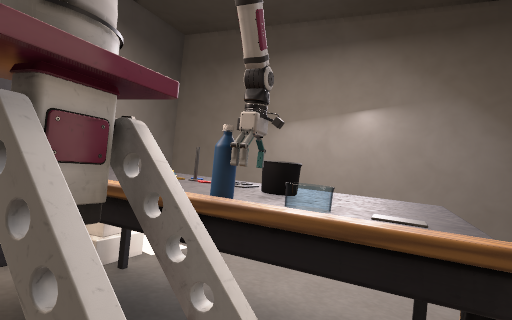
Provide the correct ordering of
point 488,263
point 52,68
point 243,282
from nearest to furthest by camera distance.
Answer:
1. point 52,68
2. point 488,263
3. point 243,282

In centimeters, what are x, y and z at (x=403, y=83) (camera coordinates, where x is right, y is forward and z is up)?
(180.3, 378.9, 93.5)

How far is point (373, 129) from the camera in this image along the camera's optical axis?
3.904m

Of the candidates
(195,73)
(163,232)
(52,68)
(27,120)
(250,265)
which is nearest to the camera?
(27,120)

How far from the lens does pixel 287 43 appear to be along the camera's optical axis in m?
4.463

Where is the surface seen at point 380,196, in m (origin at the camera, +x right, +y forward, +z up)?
(1.536, 3.825, -0.450)

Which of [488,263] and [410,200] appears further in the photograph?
[410,200]

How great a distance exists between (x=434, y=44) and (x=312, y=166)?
205.5cm

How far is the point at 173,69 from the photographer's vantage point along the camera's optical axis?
5077 millimetres

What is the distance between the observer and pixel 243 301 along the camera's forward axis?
13.62 inches

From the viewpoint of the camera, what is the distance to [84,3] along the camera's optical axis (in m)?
0.353

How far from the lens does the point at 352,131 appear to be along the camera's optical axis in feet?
13.157

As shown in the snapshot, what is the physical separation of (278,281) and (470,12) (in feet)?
11.962

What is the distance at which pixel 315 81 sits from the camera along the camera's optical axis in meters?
4.256

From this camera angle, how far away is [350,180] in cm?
398.6

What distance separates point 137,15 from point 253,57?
4.264m

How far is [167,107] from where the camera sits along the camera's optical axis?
16.480 ft

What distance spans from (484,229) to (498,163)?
73.0cm

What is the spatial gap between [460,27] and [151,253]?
415.6cm

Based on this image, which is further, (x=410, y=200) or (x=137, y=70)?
(x=410, y=200)

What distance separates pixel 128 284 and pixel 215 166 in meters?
1.782

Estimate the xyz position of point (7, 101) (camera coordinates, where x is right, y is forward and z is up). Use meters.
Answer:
(-0.220, 0.274, 0.052)

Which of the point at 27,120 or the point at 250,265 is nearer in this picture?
the point at 27,120
